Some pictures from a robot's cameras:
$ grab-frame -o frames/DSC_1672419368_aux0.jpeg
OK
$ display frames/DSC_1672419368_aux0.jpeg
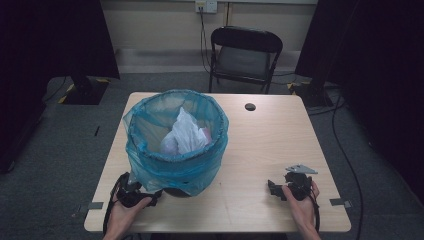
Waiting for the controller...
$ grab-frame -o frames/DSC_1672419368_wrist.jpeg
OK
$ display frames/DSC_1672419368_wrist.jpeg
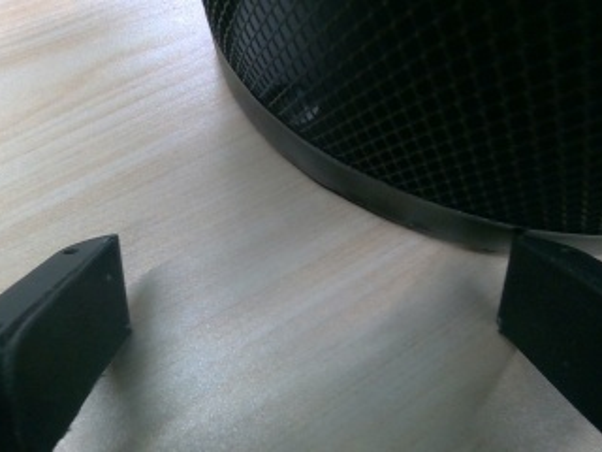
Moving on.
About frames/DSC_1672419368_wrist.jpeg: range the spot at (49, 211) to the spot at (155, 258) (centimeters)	3.5
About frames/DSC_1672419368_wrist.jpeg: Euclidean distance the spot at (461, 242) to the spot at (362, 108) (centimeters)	4.5
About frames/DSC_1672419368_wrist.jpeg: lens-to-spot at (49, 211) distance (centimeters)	11.0
